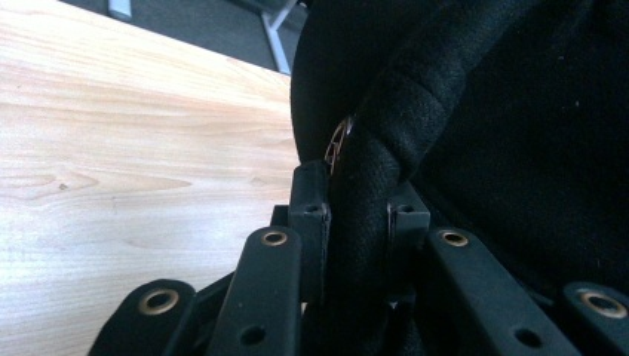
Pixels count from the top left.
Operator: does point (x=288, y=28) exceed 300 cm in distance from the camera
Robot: no
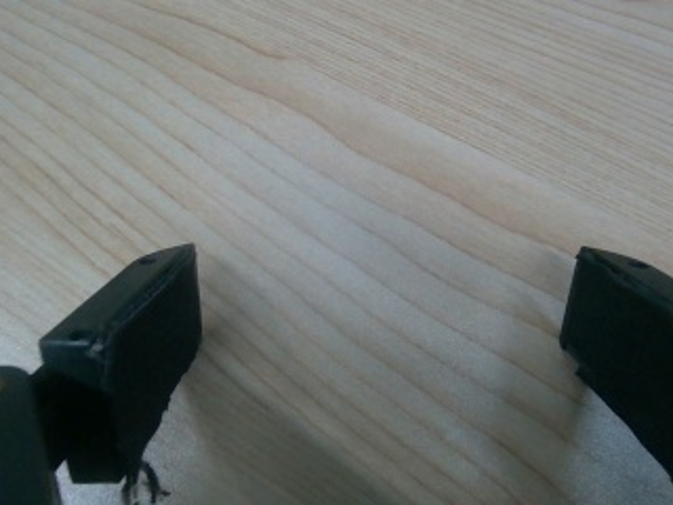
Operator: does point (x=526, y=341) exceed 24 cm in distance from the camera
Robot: no
